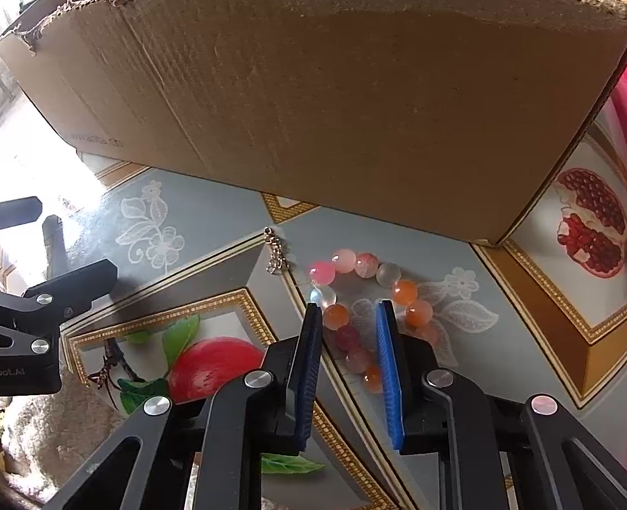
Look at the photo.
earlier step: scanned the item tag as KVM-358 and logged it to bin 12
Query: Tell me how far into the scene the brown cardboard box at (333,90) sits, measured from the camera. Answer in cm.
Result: 8.6 centimetres.
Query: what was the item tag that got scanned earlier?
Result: the scanned item tag was KVM-358.
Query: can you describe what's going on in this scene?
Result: a black gripper with blue pads on its fingertips is reaching toward a beaded bracelet in pink, orange and clear tones. the bracelet lies on a grey and gold patterned tablecloth with fruit and white flower prints, and a cardboard box sits just behind it.
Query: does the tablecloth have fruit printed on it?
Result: yes, it does
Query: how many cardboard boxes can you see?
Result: just one
